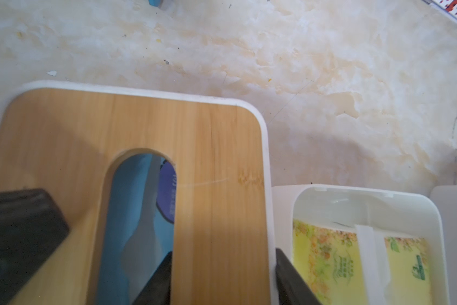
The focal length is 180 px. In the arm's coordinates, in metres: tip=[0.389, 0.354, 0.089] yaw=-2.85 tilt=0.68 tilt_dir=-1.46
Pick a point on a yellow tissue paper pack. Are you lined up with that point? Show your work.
Yellow tissue paper pack: pixel (332, 262)
Where the gripper would land, going straight down: (223, 265)
Gap right in the image ≈ 0.082 m
Gap up in the image ≈ -0.009 m
Image right, in the arm's axes = (cos(yaw), sin(yaw)) = (cos(-2.85), sin(-2.85)) = (-0.958, -0.287)
Image up, in the arm's axes = (-sin(yaw), cos(yaw)) = (0.287, -0.958)
Move = gap right × image right + gap up × image up = 0.082 × (-0.958, -0.287) + (-0.009) × (0.287, -0.958) = (-0.081, -0.015) m
Target = tip + move = (0.389, 0.354) + (-0.081, -0.015) = (0.308, 0.339) m
Length of the move = √((-0.081)² + (-0.015)²) = 0.082 m
Lined up (within 0.02 m)? 0.082 ≥ 0.02, so no
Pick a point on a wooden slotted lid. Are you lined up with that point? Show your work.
Wooden slotted lid: pixel (214, 158)
Where the gripper would land, going straight down: (223, 265)
Gap right in the image ≈ -0.007 m
Gap up in the image ≈ 0.049 m
Image right, in the arm's axes = (cos(yaw), sin(yaw)) = (cos(-2.85), sin(-2.85)) = (-0.958, -0.287)
Image up, in the arm's axes = (-sin(yaw), cos(yaw)) = (0.287, -0.958)
Move = gap right × image right + gap up × image up = -0.007 × (-0.958, -0.287) + 0.049 × (0.287, -0.958) = (0.021, -0.045) m
Target = tip + move = (0.389, 0.354) + (0.021, -0.045) = (0.410, 0.309) m
Length of the move = √(0.021² + (-0.045)²) = 0.050 m
Lined up (within 0.02 m)? 0.050 ≥ 0.02, so no
